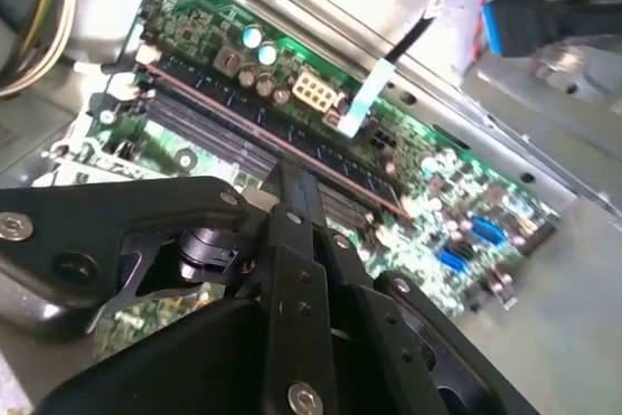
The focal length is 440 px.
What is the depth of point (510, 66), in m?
0.19
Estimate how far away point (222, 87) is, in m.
0.20
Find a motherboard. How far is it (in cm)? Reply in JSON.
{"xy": [233, 97], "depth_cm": 19.6}
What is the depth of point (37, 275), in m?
0.06
